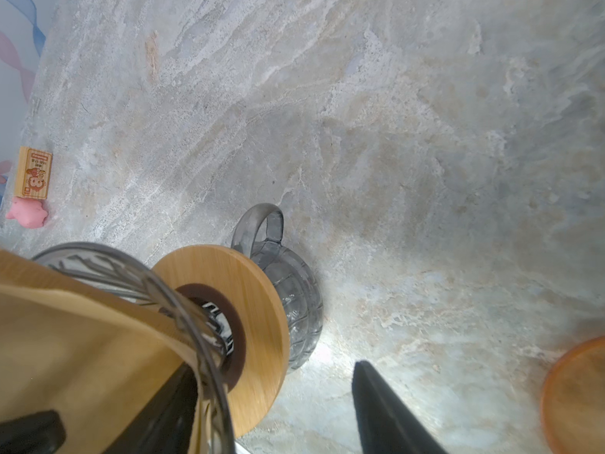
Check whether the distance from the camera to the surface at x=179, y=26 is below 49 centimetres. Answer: yes
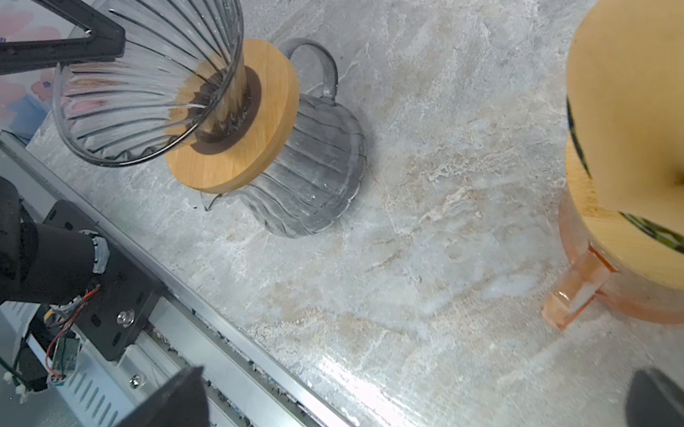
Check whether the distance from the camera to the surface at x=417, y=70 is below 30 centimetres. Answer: no
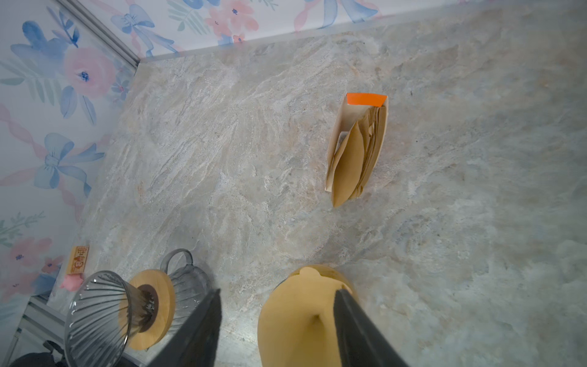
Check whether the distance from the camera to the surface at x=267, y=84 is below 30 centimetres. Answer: no
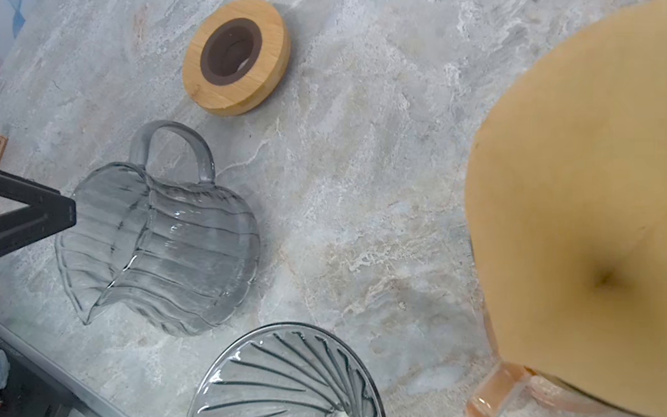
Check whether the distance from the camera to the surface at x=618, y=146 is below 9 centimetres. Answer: no
